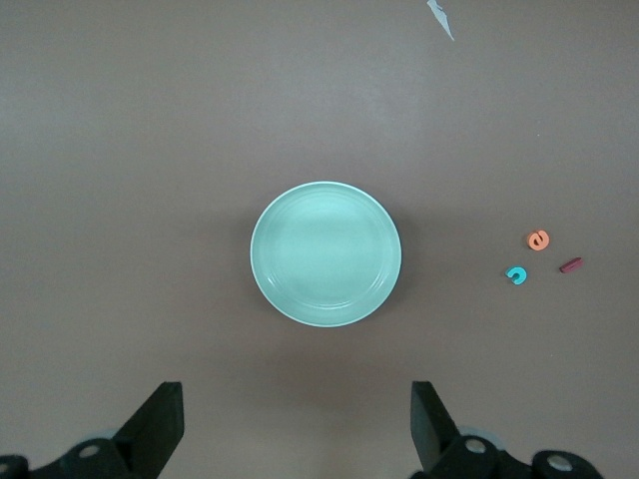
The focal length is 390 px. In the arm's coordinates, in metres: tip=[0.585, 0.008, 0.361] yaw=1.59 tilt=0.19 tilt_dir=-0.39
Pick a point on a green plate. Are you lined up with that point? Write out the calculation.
Green plate: at (324, 241)
Spot straight below the gripper: (335, 219)
Error right in the image ≈ -0.015 m
Error up in the image ≈ -0.031 m
Image right, in the arm's axes = (cos(yaw), sin(yaw)) = (cos(1.59), sin(1.59)) = (-0.019, 1.000)
Image up, in the arm's axes = (-sin(yaw), cos(yaw)) = (-1.000, -0.019)
Move = error right × image right + error up × image up = -0.015 × (-0.019, 1.000) + (-0.031) × (-1.000, -0.019) = (0.031, -0.014) m
Target = tip + move = (0.585, 0.008) + (0.031, -0.014) = (0.616, -0.006) m
Length of the move = √(0.031² + (-0.014)²) = 0.034 m
Lined up (within 0.02 m)? 0.034 ≥ 0.02, so no
